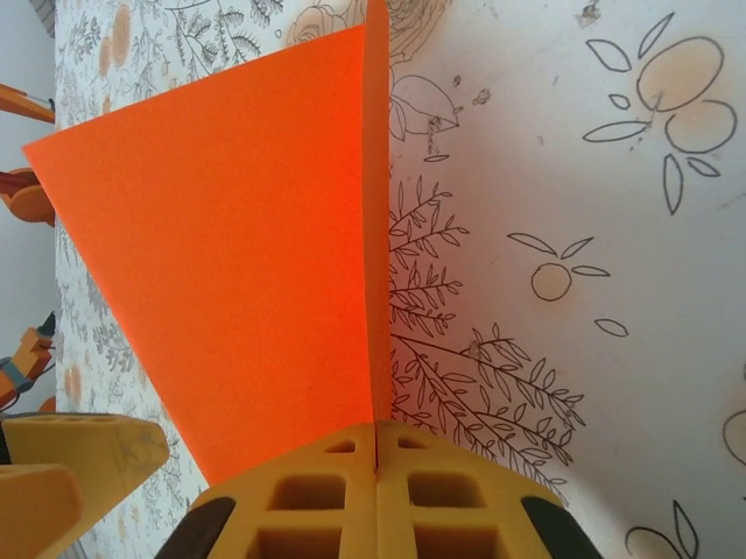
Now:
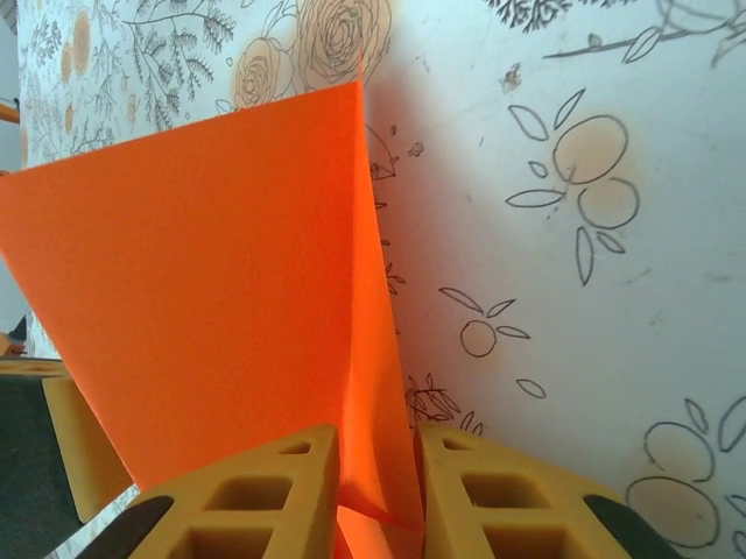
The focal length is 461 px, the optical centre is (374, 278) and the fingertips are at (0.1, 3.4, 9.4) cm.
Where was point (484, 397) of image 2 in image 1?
[557, 342]
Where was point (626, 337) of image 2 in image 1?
[722, 263]
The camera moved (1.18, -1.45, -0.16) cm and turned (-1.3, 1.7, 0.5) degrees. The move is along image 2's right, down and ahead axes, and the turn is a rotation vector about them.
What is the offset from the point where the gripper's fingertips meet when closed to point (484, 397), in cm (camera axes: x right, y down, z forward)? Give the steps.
Same point in image 1: (557, 342)
Lens distortion: small
Without the rotation = (557, 342) rotated by (1.3, -1.7, -0.5) degrees = (541, 329)
Parallax in y = 329 - 397 = -68 px
Pixels from centre = 329 - 278 = 51 px
Depth = (focal length · move down - pixels from centre · move ahead) / parallax = (461 · (-1.45) - 51 · (-0.16)) / (-68) = (-668.45 - (-8.16)) / (-68) = -660.29 / (-68) = 9.7 cm
Right of the camera = (x - centre x) · depth / focal length = (484 - 374) · 9.7 / 461 = 2.3 cm
Down from the camera = (y - centre y) · depth / focal length = (397 - 278) · 9.7 / 461 = 2.5 cm
From the fingertips = (right, down, depth) - fingertips = (2.3, 2.5, 9.7) - (0.1, 3.4, 9.4) = (2.2, -0.9, 0.3) cm
Between the fingers? maybe
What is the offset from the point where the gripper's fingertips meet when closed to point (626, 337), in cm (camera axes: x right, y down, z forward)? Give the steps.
Same point in image 1: (722, 263)
Lens distortion: small
Without the rotation = (722, 263) rotated by (1.3, -1.7, -0.5) degrees = (701, 250)
Parallax in y = 250 - 337 = -87 px
Pixels from centre = 250 - 278 = -28 px
Depth = (focal length · move down - pixels from centre · move ahead) / parallax = (461 · (-1.45) - (-28) · (-0.16)) / (-87) = (-668.45 - 4.48) / (-87) = -672.93 / (-87) = 7.7 cm
Right of the camera = (x - centre x) · depth / focal length = (626 - 374) · 7.7 / 461 = 4.2 cm
Down from the camera = (y - centre y) · depth / focal length = (337 - 278) · 7.7 / 461 = 1.0 cm
From the fingertips = (right, down, depth) - fingertips = (4.2, 1.0, 7.7) - (0.1, 3.4, 9.4) = (4.1, -2.4, -1.7) cm
Between the fingers? no
